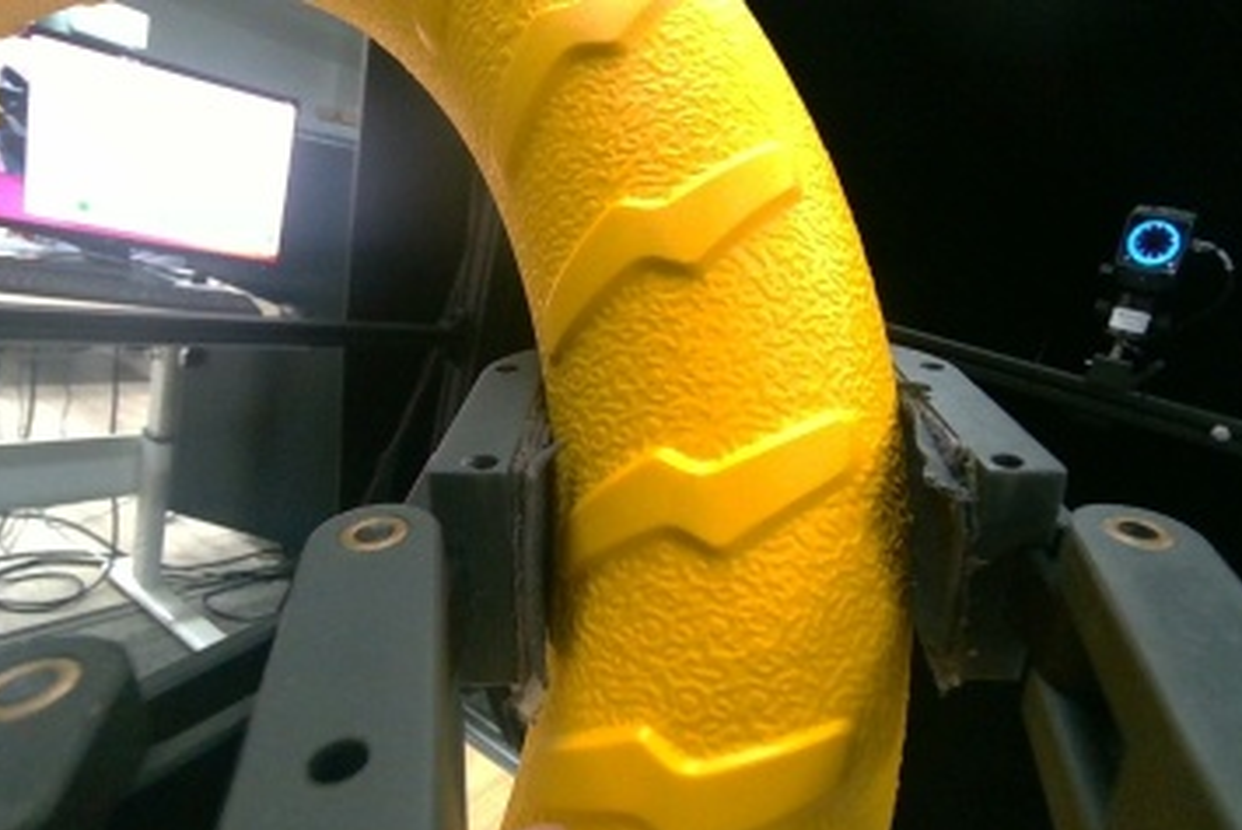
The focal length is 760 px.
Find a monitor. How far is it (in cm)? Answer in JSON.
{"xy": [99, 148], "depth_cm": 146.8}
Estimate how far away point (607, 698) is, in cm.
7.9
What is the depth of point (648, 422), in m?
0.080
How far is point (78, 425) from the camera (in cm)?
174.2
